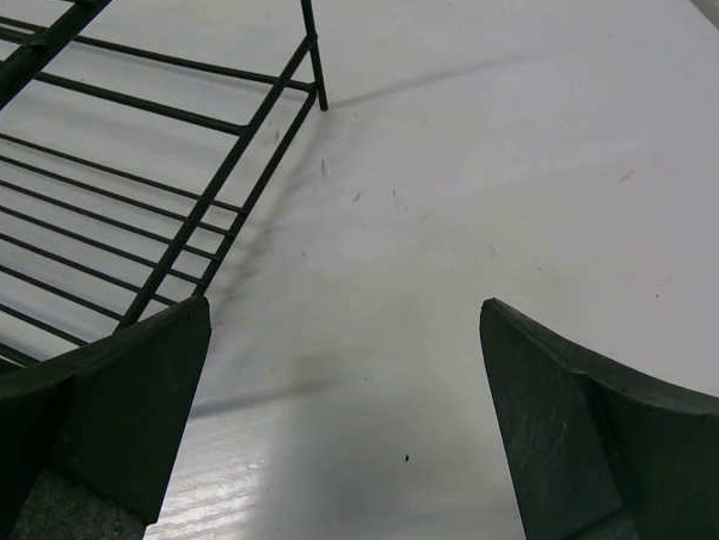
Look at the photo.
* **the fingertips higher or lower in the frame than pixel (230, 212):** lower
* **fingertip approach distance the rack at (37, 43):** 27 millimeters
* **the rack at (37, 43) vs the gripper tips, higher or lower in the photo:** higher
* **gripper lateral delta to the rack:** 72 millimeters left
